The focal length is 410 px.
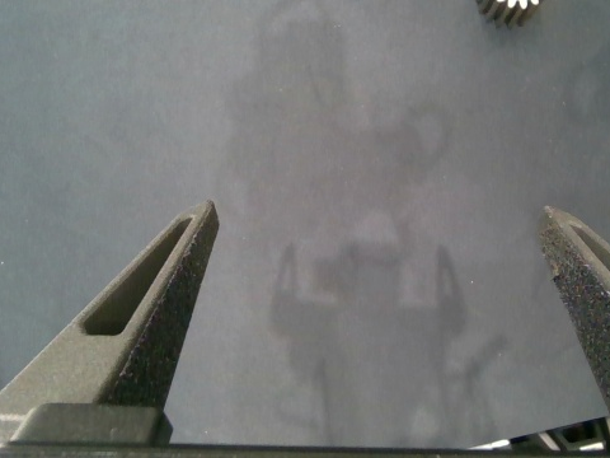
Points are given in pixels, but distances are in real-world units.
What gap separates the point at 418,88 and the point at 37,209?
0.284 m

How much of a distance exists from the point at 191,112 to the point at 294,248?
121 mm

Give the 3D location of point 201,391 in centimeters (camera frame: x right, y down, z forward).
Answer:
(-7.2, 11.4, 29.8)

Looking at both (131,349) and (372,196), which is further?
(372,196)

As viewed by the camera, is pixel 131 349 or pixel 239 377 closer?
pixel 131 349

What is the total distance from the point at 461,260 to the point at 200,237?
0.216m

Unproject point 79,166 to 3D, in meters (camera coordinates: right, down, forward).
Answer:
(-0.160, -0.045, 0.308)

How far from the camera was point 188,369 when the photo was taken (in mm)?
299

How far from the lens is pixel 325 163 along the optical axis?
11.39 inches

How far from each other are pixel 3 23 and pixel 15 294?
19.5cm

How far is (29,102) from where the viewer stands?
31.3cm

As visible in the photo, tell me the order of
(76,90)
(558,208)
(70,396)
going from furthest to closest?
(76,90) > (558,208) > (70,396)

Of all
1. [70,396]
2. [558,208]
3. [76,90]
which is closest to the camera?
[70,396]

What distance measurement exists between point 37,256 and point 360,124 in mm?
248

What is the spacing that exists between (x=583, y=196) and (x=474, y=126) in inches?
3.55

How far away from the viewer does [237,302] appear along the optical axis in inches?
11.64

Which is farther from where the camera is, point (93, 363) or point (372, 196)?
point (372, 196)

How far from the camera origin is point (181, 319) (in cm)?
10.0

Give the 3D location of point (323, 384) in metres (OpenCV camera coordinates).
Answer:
(0.013, 0.109, 0.288)

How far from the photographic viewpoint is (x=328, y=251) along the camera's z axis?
0.288 meters

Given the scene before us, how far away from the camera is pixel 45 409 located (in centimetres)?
6.4

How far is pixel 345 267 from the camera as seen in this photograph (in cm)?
28.7

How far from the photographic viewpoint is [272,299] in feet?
0.960
